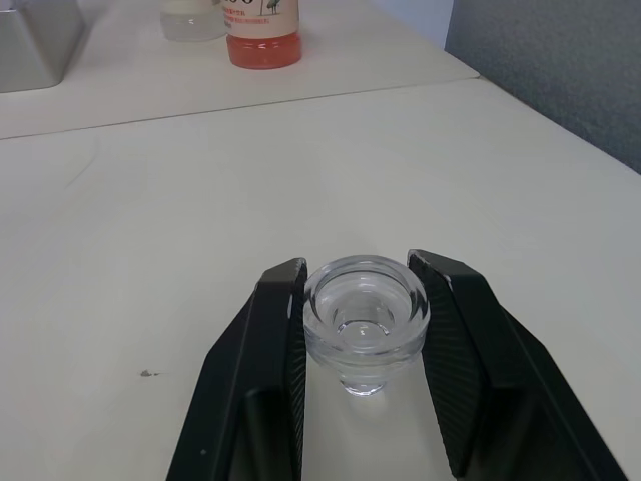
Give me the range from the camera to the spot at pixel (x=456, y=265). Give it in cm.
8.4cm from the camera.
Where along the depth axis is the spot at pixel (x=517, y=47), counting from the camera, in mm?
339mm.
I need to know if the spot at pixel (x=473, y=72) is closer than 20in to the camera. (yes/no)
yes
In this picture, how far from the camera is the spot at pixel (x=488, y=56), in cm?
Roughly 37.3cm from the viewpoint.
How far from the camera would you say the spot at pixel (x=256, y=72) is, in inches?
Depth: 12.5in.
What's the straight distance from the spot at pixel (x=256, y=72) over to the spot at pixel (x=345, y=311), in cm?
I'd say 27.8cm.
